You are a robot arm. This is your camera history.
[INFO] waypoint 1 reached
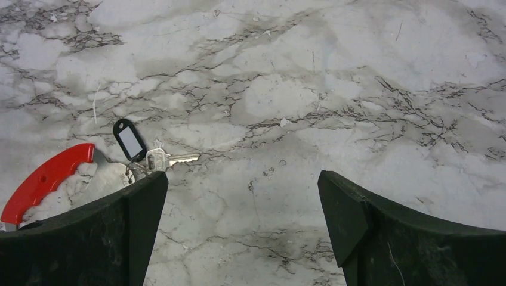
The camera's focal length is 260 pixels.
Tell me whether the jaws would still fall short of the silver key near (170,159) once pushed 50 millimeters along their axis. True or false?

true

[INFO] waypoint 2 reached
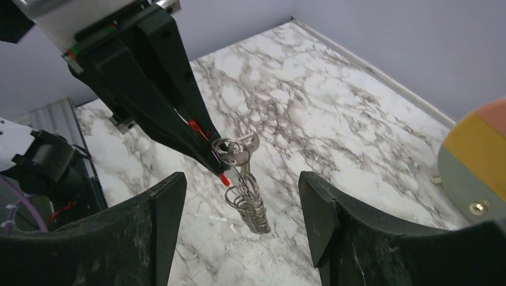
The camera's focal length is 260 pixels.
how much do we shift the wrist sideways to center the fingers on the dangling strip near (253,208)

Relative to the jaws, the side-to-side position of the dangling strip near (253,208) is 6 millimeters right.

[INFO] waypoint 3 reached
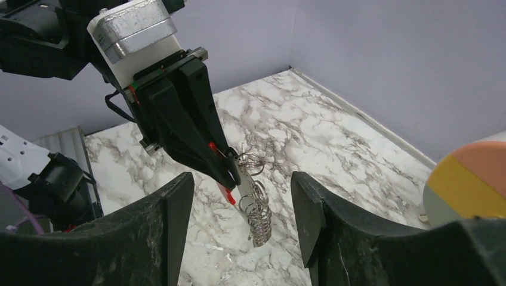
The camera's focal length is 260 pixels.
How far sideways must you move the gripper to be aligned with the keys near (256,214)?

The left-right offset of the keys near (256,214) with respect to the end effector is 9 millimeters right.

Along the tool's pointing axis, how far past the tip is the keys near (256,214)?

Projected onto the approach axis, the distance from the fingertips to the keys near (256,214) comes to 19 millimeters.

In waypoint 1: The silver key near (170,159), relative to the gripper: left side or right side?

The silver key near (170,159) lies to the gripper's left.

